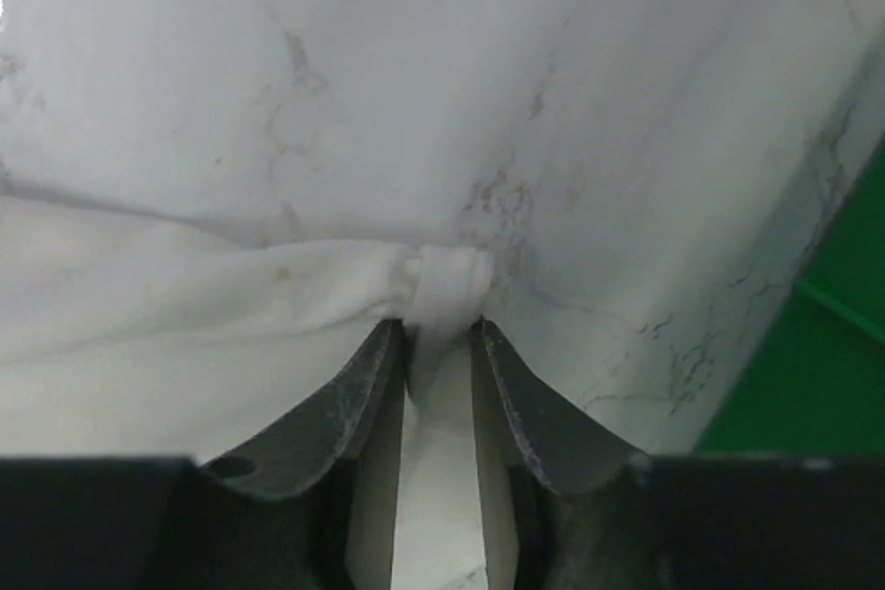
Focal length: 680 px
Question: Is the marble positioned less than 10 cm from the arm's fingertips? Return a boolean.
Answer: true

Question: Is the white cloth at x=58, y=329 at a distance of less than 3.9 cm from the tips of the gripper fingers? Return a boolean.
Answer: false

